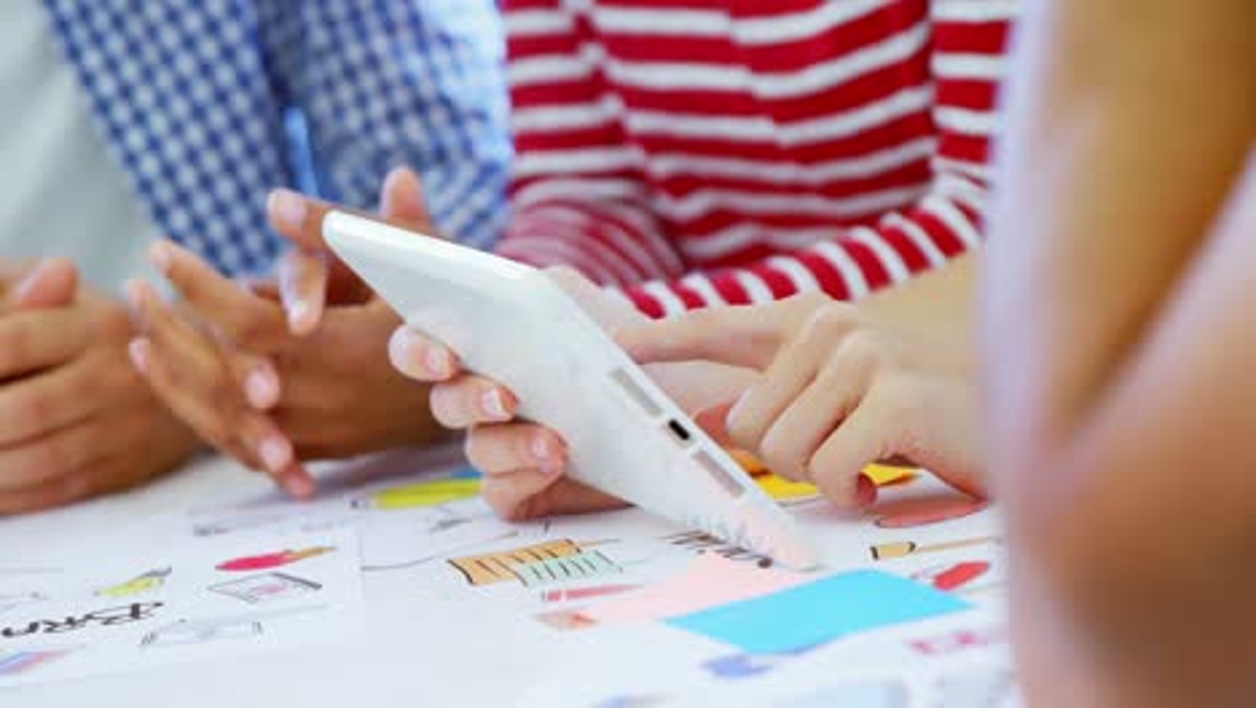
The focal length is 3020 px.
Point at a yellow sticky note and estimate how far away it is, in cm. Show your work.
Location: (811, 492)
Endpoints: (763, 489), (913, 473)
Apparent span = √((913 − 763)² + (489 − 473)²) = 151 px
True span ≈ 6.0 cm
Distance from the camera = focal length × true span ÷ apparent span = 3020 × 6.0 ÷ 151 = 120.0 cm
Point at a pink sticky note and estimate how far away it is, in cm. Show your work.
Location: (696, 591)
Endpoints: (583, 615), (809, 577)
Apparent span = √((809 − 583)² + (615 − 577)²) = 229 px
True span ≈ 8.0 cm
Distance from the camera = focal length × true span ÷ apparent span = 3020 × 8.0 ÷ 229 = 105.5 cm
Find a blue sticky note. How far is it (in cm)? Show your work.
Location: (819, 612)
Endpoints: (669, 623), (964, 602)
Apparent span = √((964 − 669)² + (623 − 602)²) = 296 px
True span ≈ 9.9 cm
Distance from the camera = focal length × true span ÷ apparent span = 3020 × 9.9 ÷ 296 = 101.0 cm
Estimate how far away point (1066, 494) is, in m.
0.757
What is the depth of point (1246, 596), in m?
0.734
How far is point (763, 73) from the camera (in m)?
1.558
